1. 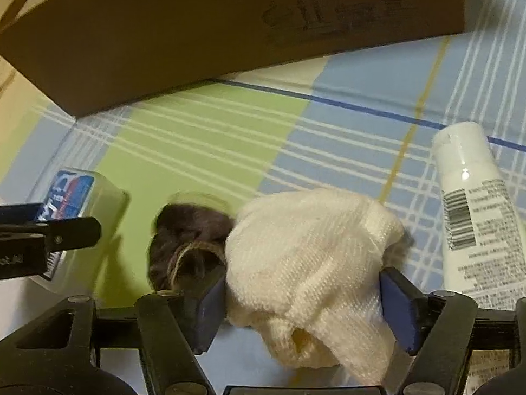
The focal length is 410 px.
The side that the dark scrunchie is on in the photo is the left.
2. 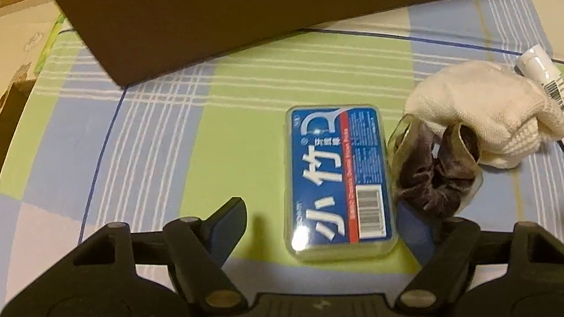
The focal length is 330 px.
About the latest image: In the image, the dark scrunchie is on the right.
